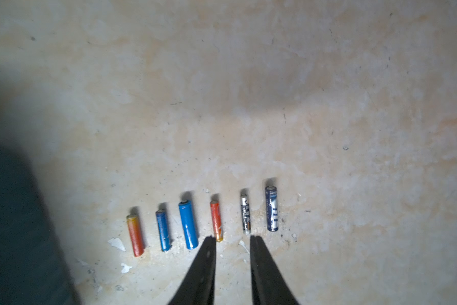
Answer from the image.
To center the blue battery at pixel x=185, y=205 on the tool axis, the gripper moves 0.044 metres to the left and 0.046 metres down.
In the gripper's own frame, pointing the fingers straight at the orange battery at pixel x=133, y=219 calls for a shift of 0.100 metres to the left and 0.057 metres down.
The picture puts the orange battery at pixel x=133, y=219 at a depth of 0.184 metres.
